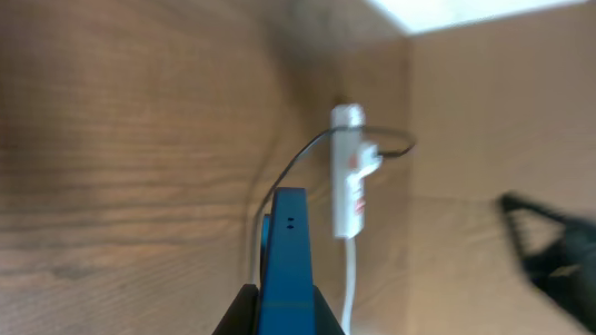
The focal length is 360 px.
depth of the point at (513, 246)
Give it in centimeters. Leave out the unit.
31.3
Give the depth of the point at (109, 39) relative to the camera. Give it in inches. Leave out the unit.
10.2
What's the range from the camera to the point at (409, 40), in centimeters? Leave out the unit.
92.8
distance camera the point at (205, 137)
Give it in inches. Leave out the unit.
13.4
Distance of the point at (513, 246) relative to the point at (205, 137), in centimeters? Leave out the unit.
29.0
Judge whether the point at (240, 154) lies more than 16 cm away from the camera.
Yep
